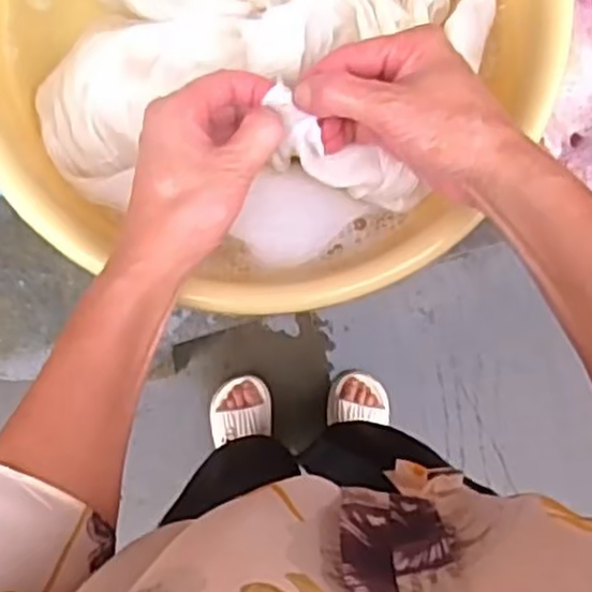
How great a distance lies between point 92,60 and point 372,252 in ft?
0.748

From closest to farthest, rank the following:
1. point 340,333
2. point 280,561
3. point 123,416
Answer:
point 280,561 → point 123,416 → point 340,333

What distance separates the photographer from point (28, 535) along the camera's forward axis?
355 millimetres

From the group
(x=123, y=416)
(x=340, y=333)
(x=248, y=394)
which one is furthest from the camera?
(x=340, y=333)

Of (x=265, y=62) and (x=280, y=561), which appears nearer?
(x=280, y=561)

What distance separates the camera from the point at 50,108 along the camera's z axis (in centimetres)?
52.0

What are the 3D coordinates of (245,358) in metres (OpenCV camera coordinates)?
(-0.100, 0.121, 1.479)

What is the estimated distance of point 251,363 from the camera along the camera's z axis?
1.481m

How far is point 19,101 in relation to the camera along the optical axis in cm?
51.1

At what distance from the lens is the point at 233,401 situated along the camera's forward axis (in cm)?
141.1

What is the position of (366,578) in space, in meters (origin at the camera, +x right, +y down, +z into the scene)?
(0.029, 0.117, 0.320)

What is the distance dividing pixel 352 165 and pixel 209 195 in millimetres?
118

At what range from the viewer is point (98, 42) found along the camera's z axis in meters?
0.518

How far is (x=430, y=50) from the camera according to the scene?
1.404 ft

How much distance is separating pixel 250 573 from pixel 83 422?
5.27 inches

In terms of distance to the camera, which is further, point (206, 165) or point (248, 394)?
point (248, 394)

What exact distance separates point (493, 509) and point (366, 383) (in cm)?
108.6

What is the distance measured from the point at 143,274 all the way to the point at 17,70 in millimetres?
212

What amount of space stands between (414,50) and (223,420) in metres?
1.058

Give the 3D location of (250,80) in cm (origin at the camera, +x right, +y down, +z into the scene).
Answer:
(-2.7, -12.3, 44.0)

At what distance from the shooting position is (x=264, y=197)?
19.98 inches

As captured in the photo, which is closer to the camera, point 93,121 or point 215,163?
point 215,163

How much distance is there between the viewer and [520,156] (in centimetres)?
40.4
